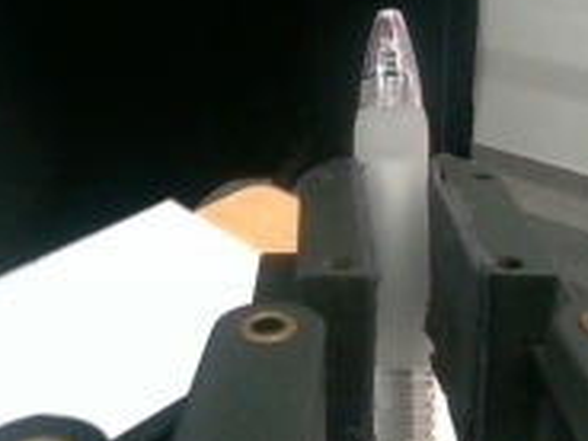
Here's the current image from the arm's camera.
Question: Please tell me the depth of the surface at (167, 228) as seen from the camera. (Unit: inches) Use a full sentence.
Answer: As far as I can tell, the surface at (167, 228) is 22.4 inches from the camera.

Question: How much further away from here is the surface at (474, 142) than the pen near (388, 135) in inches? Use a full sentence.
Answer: Measured from the camera, the surface at (474, 142) sits behind the pen near (388, 135) by 73.8 inches.

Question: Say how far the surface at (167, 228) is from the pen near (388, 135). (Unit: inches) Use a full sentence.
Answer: In the real scene, the surface at (167, 228) and the pen near (388, 135) are separated by 19.2 inches, point to point.

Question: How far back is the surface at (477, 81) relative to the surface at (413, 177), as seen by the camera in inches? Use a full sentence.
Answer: The depth of the surface at (477, 81) exceeds that of the surface at (413, 177) by 70.0 inches.

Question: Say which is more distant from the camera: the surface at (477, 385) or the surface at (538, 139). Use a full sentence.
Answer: Looking at the surface at (477, 385) and the surface at (538, 139), the one further back is the surface at (538, 139).

